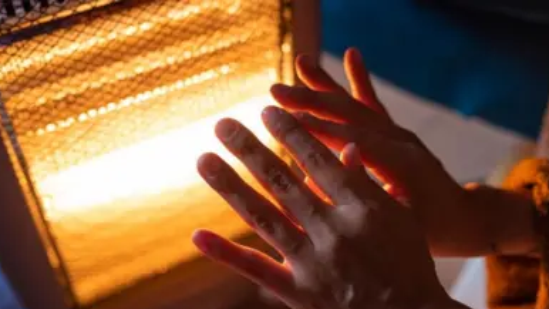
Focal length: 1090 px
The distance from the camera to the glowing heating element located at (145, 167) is 92 centimetres.
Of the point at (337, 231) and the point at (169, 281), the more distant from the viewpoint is the point at (169, 281).
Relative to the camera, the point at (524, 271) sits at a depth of 106 centimetres.
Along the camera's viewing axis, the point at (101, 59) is 87 centimetres out.
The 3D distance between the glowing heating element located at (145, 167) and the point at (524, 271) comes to 39 centimetres.
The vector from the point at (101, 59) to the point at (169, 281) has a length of 22 centimetres.
